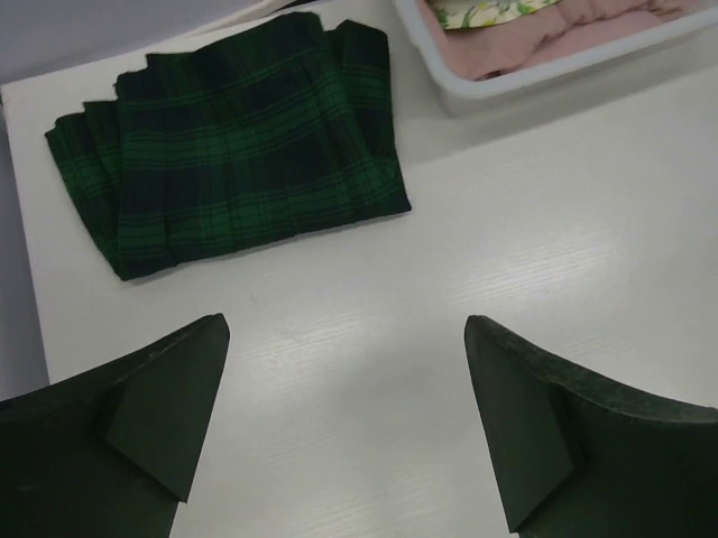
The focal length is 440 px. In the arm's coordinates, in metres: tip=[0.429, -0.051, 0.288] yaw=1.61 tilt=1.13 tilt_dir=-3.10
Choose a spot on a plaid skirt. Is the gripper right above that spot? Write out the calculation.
Plaid skirt: pixel (241, 140)
Spot straight below the gripper: (361, 362)
Error right in the image ≈ -0.108 m
Error up in the image ≈ 0.200 m
Image right, in the arm's axes = (cos(yaw), sin(yaw)) = (cos(1.61), sin(1.61)) = (-0.039, 0.999)
Image up, in the arm's axes = (-sin(yaw), cos(yaw)) = (-0.999, -0.039)
Move = error right * image right + error up * image up = -0.108 * (-0.039, 0.999) + 0.200 * (-0.999, -0.039) = (-0.196, -0.116) m
New position = tip + move = (0.429, -0.051) + (-0.196, -0.116) = (0.233, -0.167) m
Length of the move = sqrt((-0.196)^2 + (-0.116)^2) = 0.228 m
Lined up (within 0.02 m)? 0.228 >= 0.02, so no
